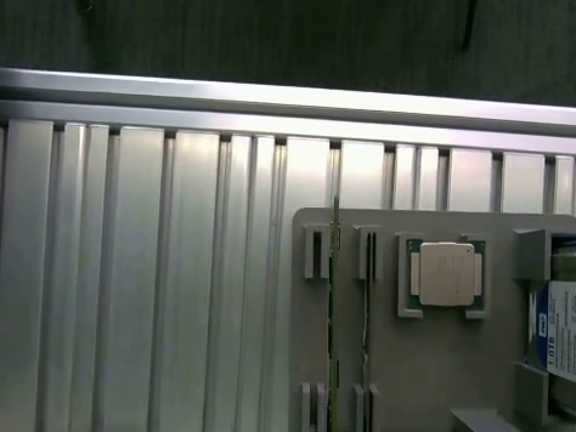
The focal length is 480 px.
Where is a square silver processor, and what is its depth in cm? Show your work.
Pixel: (446, 278)
Edge pixels: (447, 243), (447, 306)
Size in the image = 306 - 243 = 63 px
Real size ≈ 4.3 cm
Distance = focal length · real size / size in the image = 480 · 4.3 / 63 = 32.8 cm
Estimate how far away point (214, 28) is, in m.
1.185
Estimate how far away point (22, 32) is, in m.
1.164
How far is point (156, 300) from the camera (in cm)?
34.0
